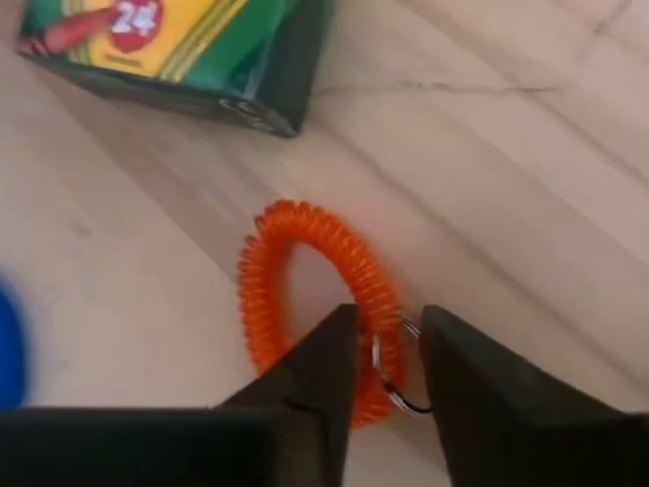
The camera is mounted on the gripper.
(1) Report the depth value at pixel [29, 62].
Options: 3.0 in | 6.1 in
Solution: 6.1 in
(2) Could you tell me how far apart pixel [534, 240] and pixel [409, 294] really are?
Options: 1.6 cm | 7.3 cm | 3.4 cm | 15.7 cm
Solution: 3.4 cm
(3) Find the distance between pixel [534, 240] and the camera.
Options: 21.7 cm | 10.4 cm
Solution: 10.4 cm
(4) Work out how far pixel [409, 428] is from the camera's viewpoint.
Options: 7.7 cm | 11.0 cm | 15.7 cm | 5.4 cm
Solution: 11.0 cm
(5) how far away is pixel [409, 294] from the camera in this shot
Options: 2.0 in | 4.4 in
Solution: 4.4 in
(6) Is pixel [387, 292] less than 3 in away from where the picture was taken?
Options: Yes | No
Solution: No
